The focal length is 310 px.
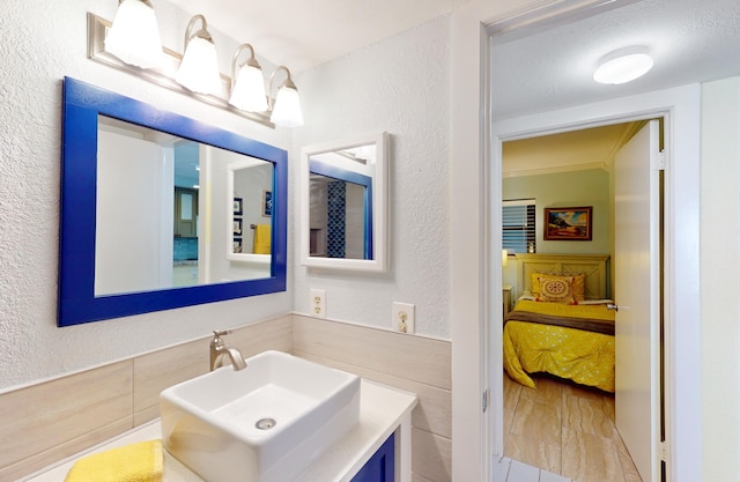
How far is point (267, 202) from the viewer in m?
1.29

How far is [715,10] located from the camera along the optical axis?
1.04 metres

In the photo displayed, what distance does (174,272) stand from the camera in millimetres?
989

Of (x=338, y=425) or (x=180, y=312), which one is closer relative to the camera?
(x=338, y=425)

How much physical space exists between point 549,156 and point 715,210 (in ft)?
7.84

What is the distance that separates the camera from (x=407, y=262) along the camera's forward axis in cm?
111

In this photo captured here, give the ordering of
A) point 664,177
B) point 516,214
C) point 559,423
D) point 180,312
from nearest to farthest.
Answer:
1. point 180,312
2. point 664,177
3. point 559,423
4. point 516,214

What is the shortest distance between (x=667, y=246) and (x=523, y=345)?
1.73m

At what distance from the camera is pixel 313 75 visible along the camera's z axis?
134 centimetres

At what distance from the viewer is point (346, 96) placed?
1241 mm

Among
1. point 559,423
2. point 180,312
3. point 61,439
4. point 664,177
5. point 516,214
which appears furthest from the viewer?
point 516,214

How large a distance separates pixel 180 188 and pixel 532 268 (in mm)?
4543

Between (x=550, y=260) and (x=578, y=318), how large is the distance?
152 cm

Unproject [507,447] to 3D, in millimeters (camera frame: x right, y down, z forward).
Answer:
(918, 1387, 2082)

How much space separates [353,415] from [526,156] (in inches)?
144

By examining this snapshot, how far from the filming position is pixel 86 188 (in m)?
0.78

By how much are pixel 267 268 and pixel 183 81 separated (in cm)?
70

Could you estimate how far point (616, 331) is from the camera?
220 cm

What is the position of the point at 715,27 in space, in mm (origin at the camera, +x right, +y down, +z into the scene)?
(1237, -767, 1113)

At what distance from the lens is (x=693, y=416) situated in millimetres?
1461

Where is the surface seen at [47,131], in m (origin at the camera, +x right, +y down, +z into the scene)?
(-0.76, -0.26, 0.73)

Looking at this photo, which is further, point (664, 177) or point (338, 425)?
point (664, 177)

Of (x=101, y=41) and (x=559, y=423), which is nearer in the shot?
(x=101, y=41)
